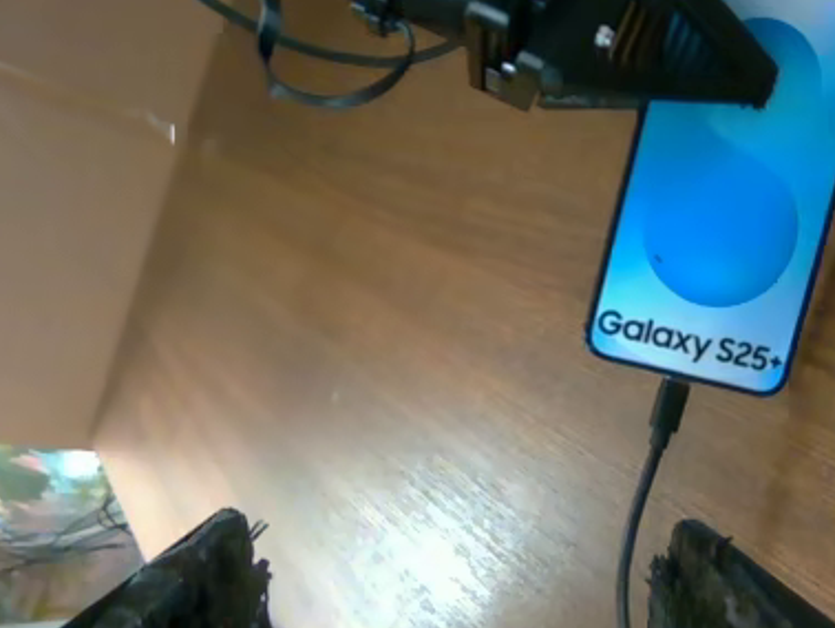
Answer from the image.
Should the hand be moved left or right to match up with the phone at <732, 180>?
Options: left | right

right

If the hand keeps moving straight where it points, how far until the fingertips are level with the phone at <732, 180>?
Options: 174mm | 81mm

174mm

